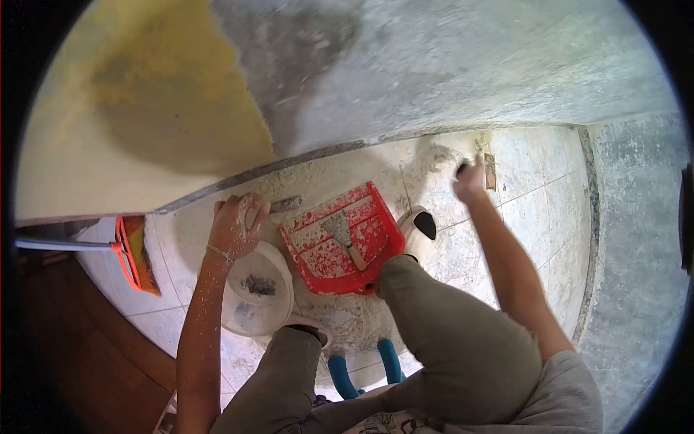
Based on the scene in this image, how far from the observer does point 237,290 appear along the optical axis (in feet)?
1.64

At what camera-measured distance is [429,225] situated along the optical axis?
62.3 cm

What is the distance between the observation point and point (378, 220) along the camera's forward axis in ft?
2.03

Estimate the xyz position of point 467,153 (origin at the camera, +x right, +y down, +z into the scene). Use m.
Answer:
(0.379, -0.221, 0.665)

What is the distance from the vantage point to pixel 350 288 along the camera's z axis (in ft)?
1.74

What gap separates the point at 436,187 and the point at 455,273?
29.9 cm

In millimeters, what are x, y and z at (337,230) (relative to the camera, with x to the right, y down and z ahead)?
(-50, 33, 590)

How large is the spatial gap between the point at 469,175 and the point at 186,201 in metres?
0.72

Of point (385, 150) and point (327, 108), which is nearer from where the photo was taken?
point (327, 108)

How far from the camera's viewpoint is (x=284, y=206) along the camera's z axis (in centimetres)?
54.6

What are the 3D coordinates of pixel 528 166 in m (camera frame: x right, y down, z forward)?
(0.763, -0.227, 0.744)

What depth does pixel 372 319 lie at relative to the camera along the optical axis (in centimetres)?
63.7

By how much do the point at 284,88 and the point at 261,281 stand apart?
472 mm

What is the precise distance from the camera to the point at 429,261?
2.192ft

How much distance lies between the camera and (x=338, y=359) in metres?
0.61

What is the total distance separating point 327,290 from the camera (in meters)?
0.52

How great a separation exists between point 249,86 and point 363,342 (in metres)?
0.71

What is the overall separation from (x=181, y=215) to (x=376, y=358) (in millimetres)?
757

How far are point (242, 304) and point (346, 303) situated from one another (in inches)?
11.65
